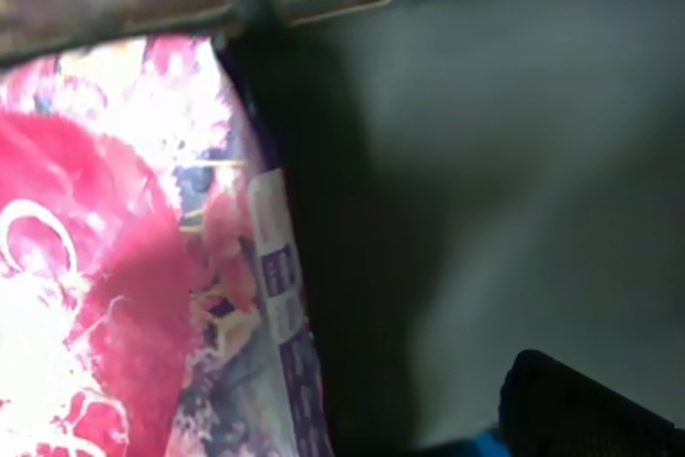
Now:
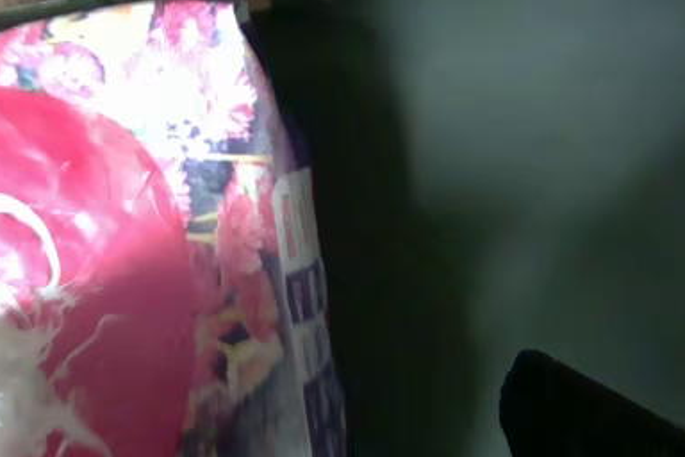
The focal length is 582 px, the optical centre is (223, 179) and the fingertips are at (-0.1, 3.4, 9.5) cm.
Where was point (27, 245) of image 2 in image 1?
[49, 242]
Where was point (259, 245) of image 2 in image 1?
[238, 233]
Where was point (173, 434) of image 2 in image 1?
[175, 391]
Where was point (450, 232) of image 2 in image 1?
[410, 217]
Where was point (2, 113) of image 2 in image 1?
[24, 134]
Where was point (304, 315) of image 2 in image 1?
[277, 289]
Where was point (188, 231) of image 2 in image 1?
[180, 224]
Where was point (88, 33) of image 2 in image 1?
[92, 66]
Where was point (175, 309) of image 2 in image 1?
[172, 289]
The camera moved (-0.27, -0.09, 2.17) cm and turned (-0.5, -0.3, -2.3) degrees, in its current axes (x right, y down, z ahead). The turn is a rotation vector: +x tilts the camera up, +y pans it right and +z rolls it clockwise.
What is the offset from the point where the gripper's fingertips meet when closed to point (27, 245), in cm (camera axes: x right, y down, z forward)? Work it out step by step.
Same point in image 1: (49, 242)
Lens distortion: small
Without the rotation = (49, 242) rotated by (0.5, 0.3, 2.3) degrees = (50, 230)
Parallax in x = 50 - 27 = 23 px
Pixels from centre = 50 - 223 = -173 px
Depth = (focal length * move right - pixels from centre * move ahead) / parallax = (582 * (-0.27) - (-173) * 2.17) / 23 = (-157.14 - (-375.41)) / 23 = 218.27 / 23 = 9.5 cm
Right of the camera = (x - centre x) * depth / focal length = (27 - 223) * 9.5 / 582 = -3.2 cm
Down from the camera = (y - centre y) * depth / focal length = (245 - 179) * 9.5 / 582 = 1.1 cm
Offset = (right, down, depth) - fingertips = (-3.2, 1.1, 9.5) - (-0.1, 3.4, 9.5) = (-3.1, -2.3, 0.0) cm
Would the fingertips close on that exact spot? no
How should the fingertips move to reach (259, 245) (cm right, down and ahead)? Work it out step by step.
Same point in image 1: (238, 233)
Lens distortion: small
Without the rotation = (238, 233) rotated by (0.5, 0.3, 2.3) degrees = (239, 229)
Parallax in x = 239 - 259 = -20 px
Pixels from centre = 239 - 223 = 16 px
Depth = (focal length * move right - pixels from centre * move ahead) / parallax = (582 * (-0.27) - 16 * 2.17) / (-20) = (-157.14 - 34.72) / (-20) = -191.86 / (-20) = 9.6 cm
Right of the camera = (x - centre x) * depth / focal length = (259 - 223) * 9.6 / 582 = 0.6 cm
Down from the camera = (y - centre y) * depth / focal length = (245 - 179) * 9.6 / 582 = 1.1 cm
Offset = (right, down, depth) - fingertips = (0.6, 1.1, 9.6) - (-0.1, 3.4, 9.5) = (0.7, -2.3, 0.1) cm
Would the fingertips close on that exact spot? no
